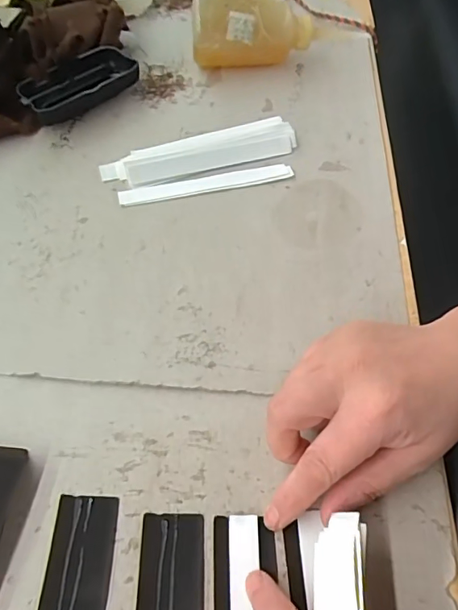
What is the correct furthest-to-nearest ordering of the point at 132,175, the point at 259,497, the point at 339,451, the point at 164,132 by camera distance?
the point at 164,132, the point at 132,175, the point at 259,497, the point at 339,451

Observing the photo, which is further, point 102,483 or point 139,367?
point 139,367

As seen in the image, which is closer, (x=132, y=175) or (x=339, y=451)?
(x=339, y=451)

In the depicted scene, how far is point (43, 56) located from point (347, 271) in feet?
1.157

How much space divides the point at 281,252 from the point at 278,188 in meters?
0.068

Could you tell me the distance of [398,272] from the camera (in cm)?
33.5

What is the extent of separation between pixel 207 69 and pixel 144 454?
38.8 cm

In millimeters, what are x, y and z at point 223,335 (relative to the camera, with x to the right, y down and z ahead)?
(-3, 20, 313)

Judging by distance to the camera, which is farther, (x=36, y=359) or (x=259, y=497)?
(x=36, y=359)

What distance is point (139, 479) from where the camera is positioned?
263mm

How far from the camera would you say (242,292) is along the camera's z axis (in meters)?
0.328

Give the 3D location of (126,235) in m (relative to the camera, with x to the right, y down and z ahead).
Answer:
(-0.079, -0.053, 0.361)

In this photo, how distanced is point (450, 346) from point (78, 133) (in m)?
0.358

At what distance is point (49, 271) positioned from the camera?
0.343m

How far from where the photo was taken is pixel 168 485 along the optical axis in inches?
10.31

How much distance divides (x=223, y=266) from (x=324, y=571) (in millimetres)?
203

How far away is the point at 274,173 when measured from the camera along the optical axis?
1.297ft

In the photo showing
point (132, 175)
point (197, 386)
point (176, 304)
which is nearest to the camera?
point (197, 386)

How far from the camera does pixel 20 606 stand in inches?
9.14

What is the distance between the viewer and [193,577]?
23.8 cm

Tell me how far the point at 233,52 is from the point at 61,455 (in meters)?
0.396

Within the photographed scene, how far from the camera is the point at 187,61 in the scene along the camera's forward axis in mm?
491

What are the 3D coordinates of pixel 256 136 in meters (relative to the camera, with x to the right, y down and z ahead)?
(0.024, -0.147, 0.406)
